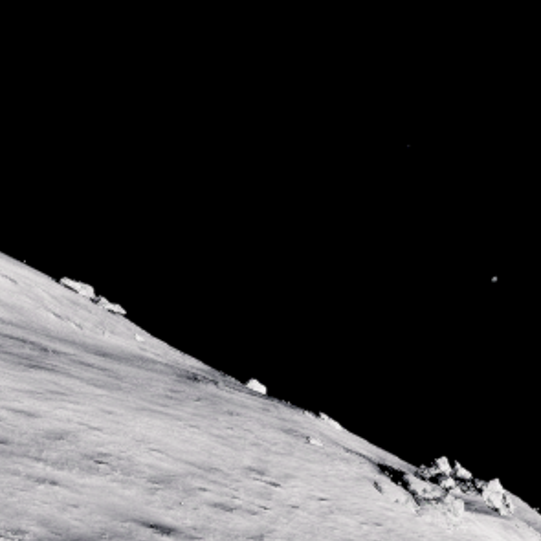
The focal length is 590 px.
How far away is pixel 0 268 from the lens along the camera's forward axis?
2590cm

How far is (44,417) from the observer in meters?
11.6

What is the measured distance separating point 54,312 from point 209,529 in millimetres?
17554

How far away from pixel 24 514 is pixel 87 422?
5.12 meters

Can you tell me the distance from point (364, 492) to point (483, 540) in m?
4.44

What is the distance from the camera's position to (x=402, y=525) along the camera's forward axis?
1454 centimetres

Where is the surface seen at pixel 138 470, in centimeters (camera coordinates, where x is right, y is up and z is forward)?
(-247, -382, 1080)

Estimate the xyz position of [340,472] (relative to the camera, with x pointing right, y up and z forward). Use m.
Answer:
(2.12, -6.16, 16.82)

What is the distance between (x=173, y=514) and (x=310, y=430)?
41.5 feet

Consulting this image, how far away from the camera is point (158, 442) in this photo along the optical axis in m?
12.9

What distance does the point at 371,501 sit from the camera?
15350mm

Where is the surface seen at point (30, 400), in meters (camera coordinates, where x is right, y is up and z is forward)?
(-4.85, -2.76, 12.20)

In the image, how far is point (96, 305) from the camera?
31.9 meters

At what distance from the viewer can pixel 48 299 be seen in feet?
85.0

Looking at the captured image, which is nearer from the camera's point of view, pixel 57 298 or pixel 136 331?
pixel 57 298

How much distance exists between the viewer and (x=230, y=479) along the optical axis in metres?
12.5

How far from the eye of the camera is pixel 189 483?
11.2 m

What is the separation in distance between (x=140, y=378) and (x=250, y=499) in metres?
8.07

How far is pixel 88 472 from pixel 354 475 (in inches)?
385
